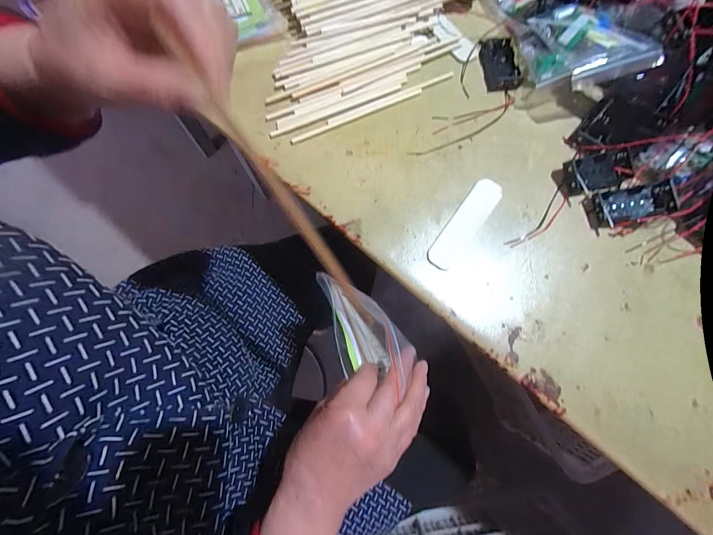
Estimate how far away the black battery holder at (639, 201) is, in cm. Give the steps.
Endpoints: (595, 212), (676, 197)
Physical span ≈ 7.8 cm
Span in pixels = √((676 − 595)² + (212 − 197)²) = 82 px
Focal length ≈ 320 px
Distance = focal length × physical span ÷ span in pixels = 320 × 7.8 ÷ 82 = 30.4 cm
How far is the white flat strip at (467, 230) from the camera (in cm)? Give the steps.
Endpoints: (494, 181), (435, 268)
Physical span ≈ 10.1 cm
Span in pixels = √((494 − 435)² + (268 − 181)²) = 105 px
Distance = focal length × physical span ÷ span in pixels = 320 × 10.1 ÷ 105 = 30.8 cm
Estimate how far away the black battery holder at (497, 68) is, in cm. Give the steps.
Endpoints: (491, 38), (505, 92)
Physical span ≈ 6.3 cm
Span in pixels = √((505 − 491)² + (92 − 38)²) = 56 px
Distance = focal length × physical span ÷ span in pixels = 320 × 6.3 ÷ 56 = 36.0 cm
